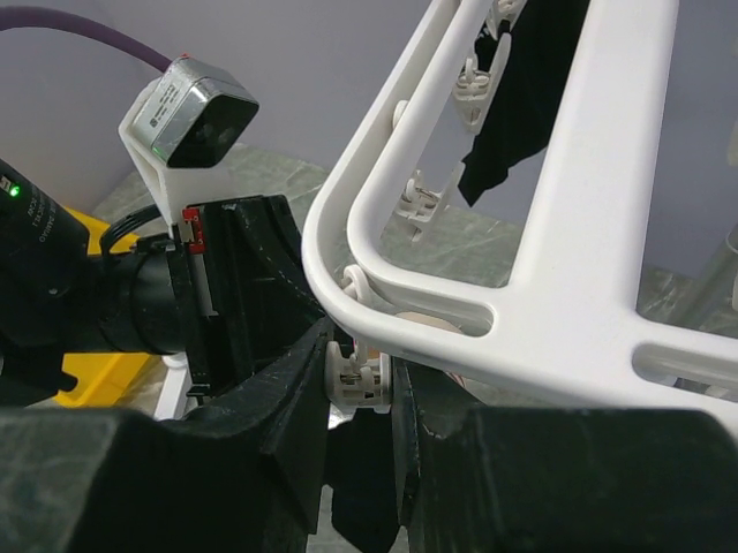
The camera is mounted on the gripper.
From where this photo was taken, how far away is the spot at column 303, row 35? 0.599 m
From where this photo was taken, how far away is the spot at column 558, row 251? 0.104 m
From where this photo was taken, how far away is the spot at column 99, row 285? 0.227 m
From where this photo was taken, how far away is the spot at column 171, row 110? 0.186 m
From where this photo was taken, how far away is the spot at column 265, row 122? 0.795 m
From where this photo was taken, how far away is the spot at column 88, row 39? 0.781 m
